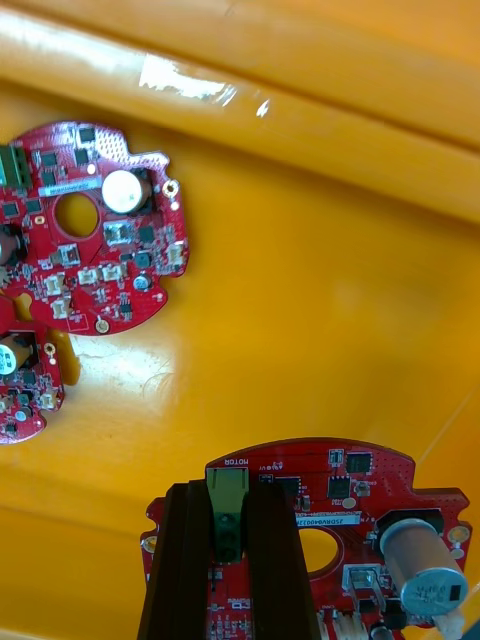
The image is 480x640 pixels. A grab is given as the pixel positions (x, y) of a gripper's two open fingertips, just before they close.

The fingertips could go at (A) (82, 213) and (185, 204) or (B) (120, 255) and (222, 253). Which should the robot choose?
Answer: A

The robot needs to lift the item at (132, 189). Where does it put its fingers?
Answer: [[86, 197], [177, 190]]

